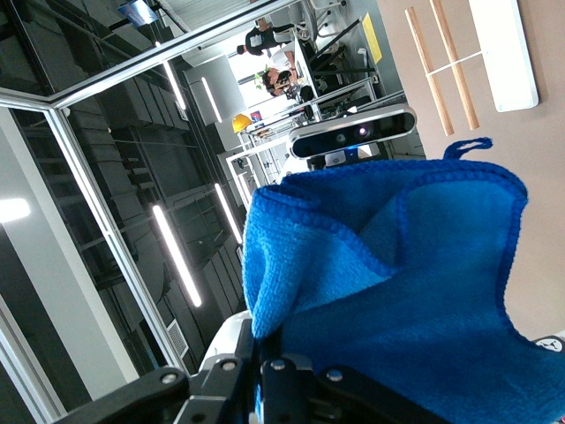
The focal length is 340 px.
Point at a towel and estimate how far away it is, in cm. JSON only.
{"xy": [377, 262], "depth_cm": 13.5}
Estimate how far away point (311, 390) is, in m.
0.109
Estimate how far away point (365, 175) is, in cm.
14.5
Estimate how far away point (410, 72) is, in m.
1.020
